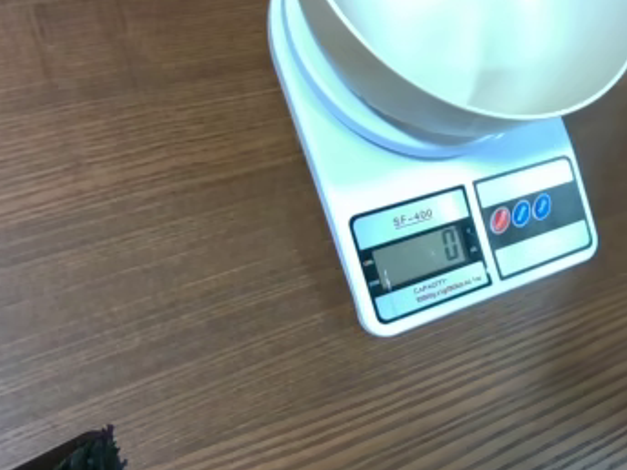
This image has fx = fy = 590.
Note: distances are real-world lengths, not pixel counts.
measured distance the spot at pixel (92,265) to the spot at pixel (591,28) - 26.1 centimetres
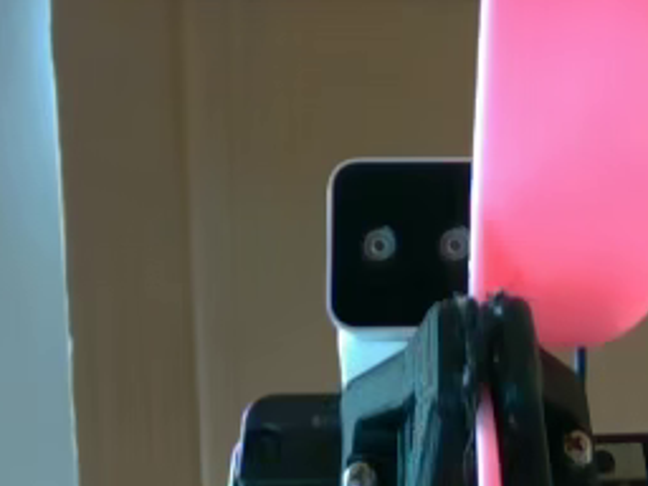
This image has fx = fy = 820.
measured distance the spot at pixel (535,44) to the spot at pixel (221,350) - 90.6 centimetres
